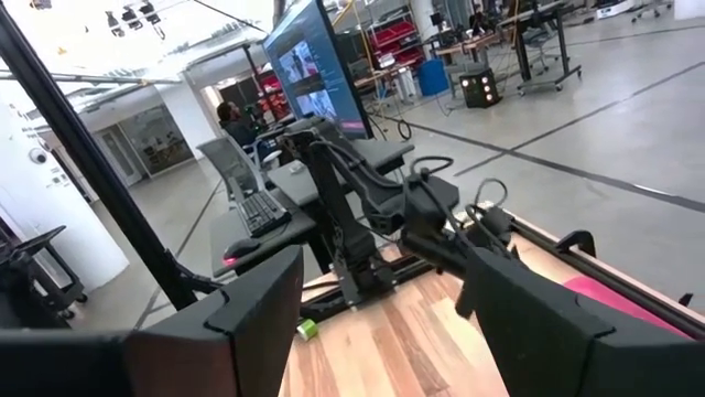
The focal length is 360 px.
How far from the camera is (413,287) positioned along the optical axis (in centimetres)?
81.0

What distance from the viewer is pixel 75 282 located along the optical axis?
3672 mm

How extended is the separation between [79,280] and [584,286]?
460.9 centimetres

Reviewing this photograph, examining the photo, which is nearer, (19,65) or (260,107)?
(19,65)

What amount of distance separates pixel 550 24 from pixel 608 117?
287.9cm

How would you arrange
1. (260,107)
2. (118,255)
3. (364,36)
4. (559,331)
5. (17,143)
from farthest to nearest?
(364,36) > (260,107) > (118,255) > (17,143) > (559,331)

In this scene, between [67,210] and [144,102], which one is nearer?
[67,210]

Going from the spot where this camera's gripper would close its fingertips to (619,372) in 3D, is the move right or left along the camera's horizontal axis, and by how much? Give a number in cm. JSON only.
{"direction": "right", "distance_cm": 2.9}

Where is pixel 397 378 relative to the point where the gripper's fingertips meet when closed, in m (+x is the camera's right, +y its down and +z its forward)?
(0.065, 0.283, 0.496)

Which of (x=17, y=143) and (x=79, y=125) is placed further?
(x=17, y=143)

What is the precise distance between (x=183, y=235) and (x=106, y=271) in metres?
0.861

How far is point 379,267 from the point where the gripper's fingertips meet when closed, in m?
0.741

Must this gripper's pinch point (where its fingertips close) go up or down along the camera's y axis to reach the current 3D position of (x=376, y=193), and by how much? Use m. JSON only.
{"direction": "up", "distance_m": 0.030}

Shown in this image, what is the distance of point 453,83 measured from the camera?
589.0cm

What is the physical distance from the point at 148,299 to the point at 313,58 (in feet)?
10.317

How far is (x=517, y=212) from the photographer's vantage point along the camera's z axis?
2.728m

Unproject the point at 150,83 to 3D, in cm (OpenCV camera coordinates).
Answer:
(-284.9, -165.6, 499.3)

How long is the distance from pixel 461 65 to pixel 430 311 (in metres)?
5.571

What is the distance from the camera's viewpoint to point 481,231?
1.573ft

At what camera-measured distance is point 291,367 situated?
0.718 metres

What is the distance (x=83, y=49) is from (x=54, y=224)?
225.5cm

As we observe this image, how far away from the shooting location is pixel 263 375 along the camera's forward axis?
7.4cm

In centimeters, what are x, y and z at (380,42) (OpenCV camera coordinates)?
(43.5, -248.5, 559.0)

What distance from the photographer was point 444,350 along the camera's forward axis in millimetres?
624

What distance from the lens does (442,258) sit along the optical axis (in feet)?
1.645

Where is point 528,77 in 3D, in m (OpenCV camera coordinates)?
(2.582, -1.814, 5.229)

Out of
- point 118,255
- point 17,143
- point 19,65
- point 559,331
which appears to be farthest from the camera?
point 118,255
